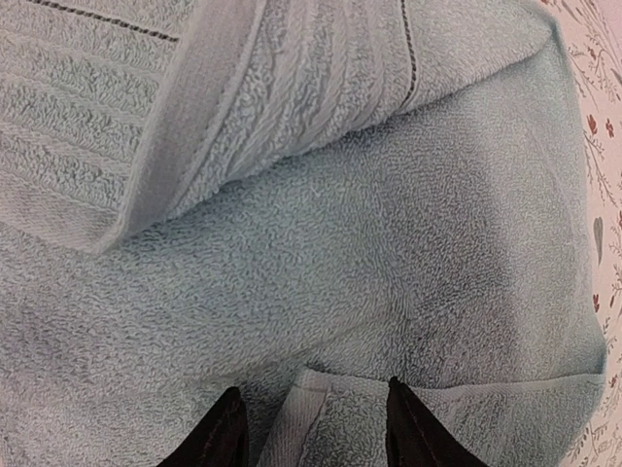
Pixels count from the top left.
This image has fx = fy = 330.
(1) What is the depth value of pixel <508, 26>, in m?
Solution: 0.141
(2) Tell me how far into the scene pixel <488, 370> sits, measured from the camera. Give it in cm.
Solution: 12.8
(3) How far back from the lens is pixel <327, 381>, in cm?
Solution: 9.8
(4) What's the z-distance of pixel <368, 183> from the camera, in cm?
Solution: 10.6
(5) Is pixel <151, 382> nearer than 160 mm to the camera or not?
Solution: yes
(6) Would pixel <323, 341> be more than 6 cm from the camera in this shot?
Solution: yes
